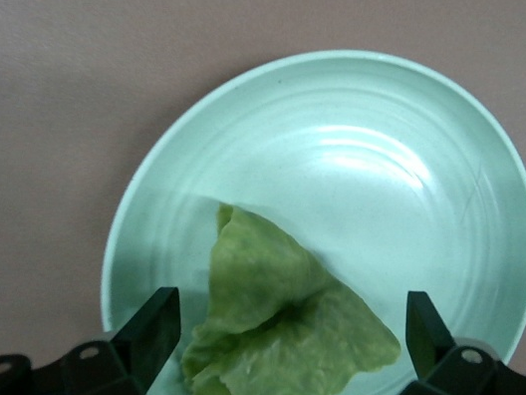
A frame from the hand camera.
[request] How would the gripper need to translate, in its own coordinates, for its tips to touch the lettuce? [mm] Reply in plain English.
[reply] To get to the lettuce: 3 millimeters left, 1 millimeter down and 6 millimeters back.
